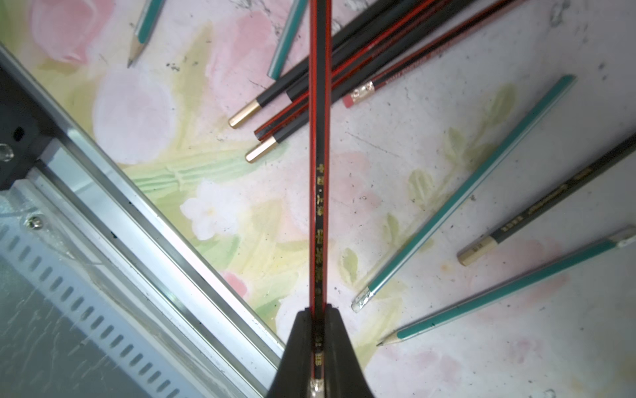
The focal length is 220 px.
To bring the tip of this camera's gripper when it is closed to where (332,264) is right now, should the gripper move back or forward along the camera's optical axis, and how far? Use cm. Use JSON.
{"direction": "forward", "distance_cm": 7.2}

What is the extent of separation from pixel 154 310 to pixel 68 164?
124mm

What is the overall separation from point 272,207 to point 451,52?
0.480ft

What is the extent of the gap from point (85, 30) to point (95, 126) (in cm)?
5.8

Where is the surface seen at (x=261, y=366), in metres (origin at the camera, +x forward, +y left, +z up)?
(0.190, 0.046, -0.137)

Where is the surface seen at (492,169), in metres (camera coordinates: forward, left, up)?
(0.141, -0.112, 0.015)

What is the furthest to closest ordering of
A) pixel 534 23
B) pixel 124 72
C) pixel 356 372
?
1. pixel 124 72
2. pixel 534 23
3. pixel 356 372

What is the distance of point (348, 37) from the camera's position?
0.438 ft

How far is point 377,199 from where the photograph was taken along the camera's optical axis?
0.15 meters

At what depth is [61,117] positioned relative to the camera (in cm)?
16.1

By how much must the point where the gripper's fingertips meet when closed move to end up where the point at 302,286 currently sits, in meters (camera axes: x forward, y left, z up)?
(0.077, 0.010, -0.015)

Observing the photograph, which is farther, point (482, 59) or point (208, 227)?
point (208, 227)

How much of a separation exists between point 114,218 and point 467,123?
10.31 inches

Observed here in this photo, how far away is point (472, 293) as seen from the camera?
16.3 centimetres

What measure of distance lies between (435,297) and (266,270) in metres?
0.13

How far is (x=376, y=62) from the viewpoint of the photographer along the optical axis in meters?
0.13

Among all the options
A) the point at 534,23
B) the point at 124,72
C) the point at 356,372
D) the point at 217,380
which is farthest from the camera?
the point at 217,380

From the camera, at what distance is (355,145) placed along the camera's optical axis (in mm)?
149

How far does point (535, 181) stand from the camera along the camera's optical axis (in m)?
0.14

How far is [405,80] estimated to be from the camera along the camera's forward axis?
0.457ft

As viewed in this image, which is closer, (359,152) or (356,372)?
(356,372)

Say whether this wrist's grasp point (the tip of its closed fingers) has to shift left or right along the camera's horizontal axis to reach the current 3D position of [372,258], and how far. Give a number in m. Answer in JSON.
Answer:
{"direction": "right", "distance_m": 0.042}

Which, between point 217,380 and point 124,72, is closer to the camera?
point 124,72

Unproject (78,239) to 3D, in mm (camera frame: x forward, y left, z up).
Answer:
(175, 187, -33)

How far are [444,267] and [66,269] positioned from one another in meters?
0.30

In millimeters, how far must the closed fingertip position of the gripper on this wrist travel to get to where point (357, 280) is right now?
80

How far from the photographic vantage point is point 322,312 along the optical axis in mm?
85
